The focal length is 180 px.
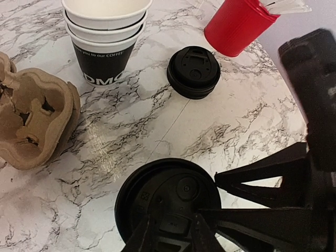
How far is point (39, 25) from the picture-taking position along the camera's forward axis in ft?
0.769

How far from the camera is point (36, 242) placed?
0.153 m

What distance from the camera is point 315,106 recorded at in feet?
0.141

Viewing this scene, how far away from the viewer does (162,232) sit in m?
0.114

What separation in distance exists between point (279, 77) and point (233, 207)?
38.8 centimetres

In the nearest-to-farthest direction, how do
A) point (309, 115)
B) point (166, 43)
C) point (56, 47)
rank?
point (309, 115) → point (56, 47) → point (166, 43)

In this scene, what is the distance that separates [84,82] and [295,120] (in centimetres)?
50.4

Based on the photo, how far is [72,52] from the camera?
0.807 ft

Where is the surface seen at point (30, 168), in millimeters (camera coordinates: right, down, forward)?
(-136, 37, 131)

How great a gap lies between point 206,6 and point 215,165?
43.2 centimetres

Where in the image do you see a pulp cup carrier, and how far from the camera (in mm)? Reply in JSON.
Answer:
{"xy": [37, 121], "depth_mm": 179}

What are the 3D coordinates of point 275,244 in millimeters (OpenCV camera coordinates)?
(53, 59, 67)

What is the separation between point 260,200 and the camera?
0.131 metres

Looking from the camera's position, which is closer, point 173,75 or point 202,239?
point 202,239

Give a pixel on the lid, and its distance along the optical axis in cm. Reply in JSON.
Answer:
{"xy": [168, 202], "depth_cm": 12.1}

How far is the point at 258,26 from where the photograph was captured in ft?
0.891

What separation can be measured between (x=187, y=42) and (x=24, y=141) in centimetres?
33.7

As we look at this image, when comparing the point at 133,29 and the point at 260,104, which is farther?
the point at 260,104

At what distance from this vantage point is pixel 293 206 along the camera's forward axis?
0.113 metres
